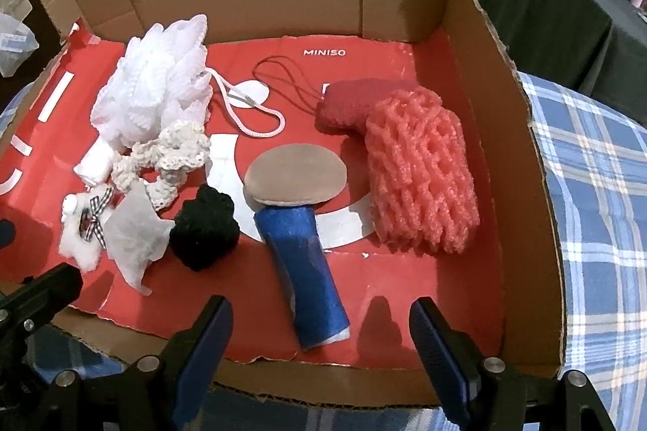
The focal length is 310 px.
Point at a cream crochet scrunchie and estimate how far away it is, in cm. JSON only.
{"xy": [171, 157], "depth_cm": 15.2}
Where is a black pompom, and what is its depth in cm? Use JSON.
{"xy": [206, 228], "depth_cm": 14.1}
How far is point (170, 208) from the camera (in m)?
0.176
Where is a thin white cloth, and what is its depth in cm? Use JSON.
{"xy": [136, 238], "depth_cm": 14.6}
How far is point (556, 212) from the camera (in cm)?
16.1
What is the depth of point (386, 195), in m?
0.137
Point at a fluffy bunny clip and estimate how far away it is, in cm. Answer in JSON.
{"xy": [81, 223], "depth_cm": 16.8}
